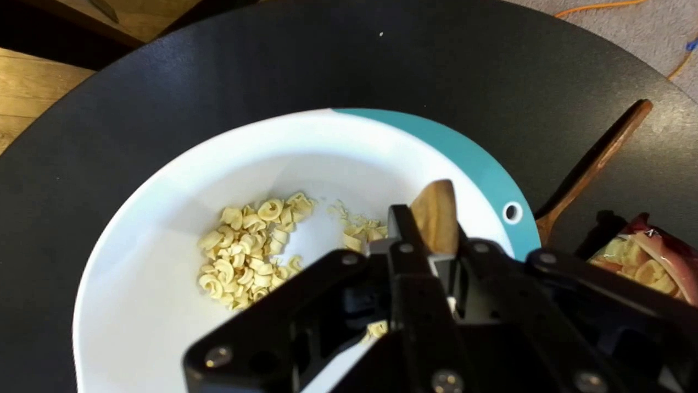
the point at (552, 316) distance to camera (metres): 0.09
nearer item, the point at (13, 113) vs the point at (65, 377): point at (65, 377)
camera-to-point at (290, 86) distance (metres): 0.39
depth reading for the point at (331, 35) (metres): 0.39
